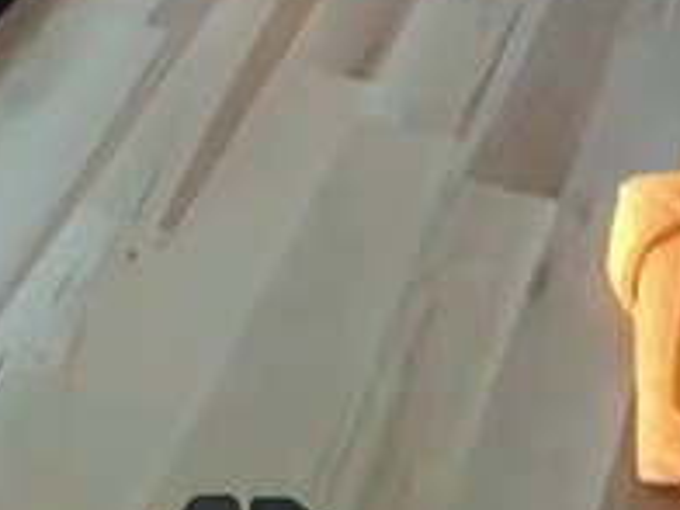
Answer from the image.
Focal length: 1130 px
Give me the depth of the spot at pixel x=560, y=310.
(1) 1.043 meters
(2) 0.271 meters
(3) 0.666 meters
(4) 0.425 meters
4
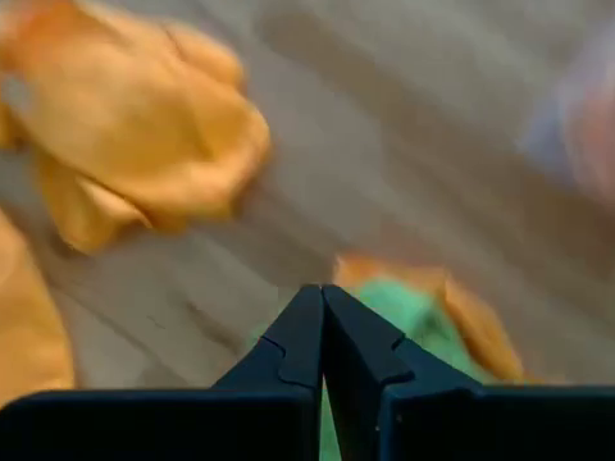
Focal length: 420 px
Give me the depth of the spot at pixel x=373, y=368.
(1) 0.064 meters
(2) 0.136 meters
1
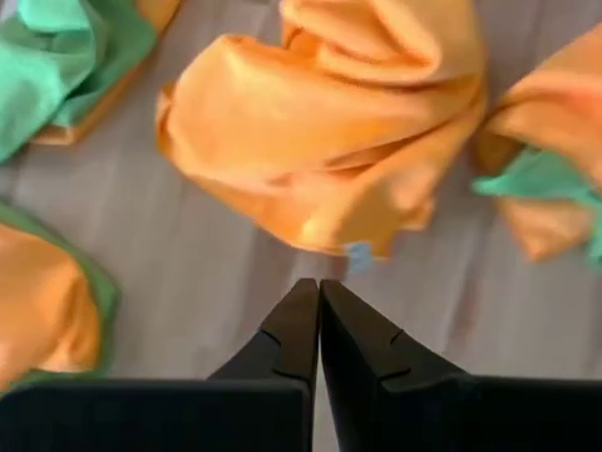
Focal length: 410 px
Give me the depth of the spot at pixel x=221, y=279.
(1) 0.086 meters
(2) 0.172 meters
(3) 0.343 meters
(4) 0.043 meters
3
